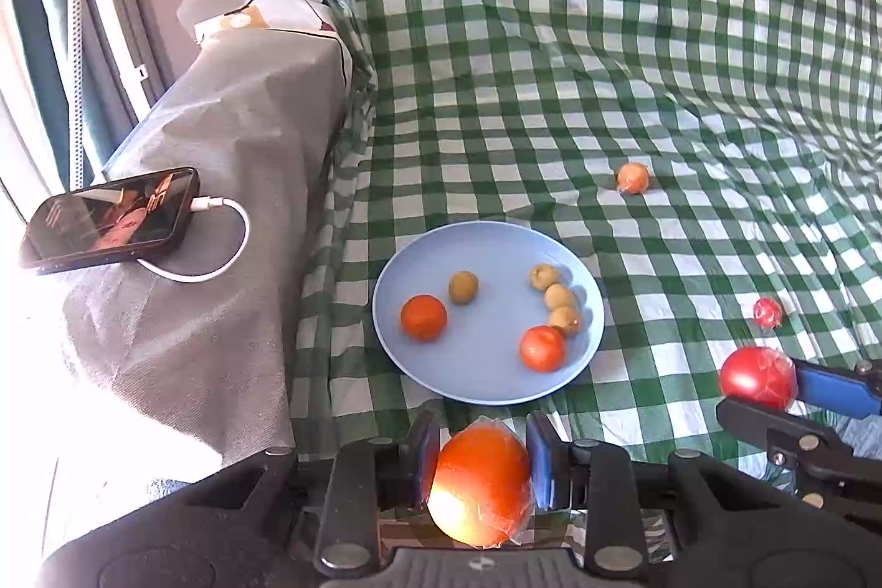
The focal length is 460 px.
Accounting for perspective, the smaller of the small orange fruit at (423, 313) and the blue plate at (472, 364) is the small orange fruit.
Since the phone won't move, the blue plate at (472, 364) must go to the left in the image to meet it.
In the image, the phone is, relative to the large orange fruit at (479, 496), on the left.
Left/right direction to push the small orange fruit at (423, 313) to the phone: left.
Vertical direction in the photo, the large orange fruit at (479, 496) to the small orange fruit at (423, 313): up.
